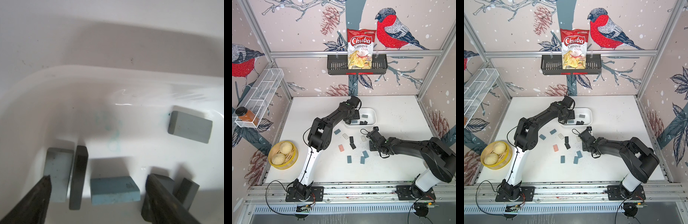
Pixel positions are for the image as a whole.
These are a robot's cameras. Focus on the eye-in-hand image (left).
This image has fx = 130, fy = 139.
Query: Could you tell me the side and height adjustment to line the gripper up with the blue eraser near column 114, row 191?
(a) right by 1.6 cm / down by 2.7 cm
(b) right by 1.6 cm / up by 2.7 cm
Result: (a)
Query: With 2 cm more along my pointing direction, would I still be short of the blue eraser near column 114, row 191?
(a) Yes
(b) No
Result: (b)
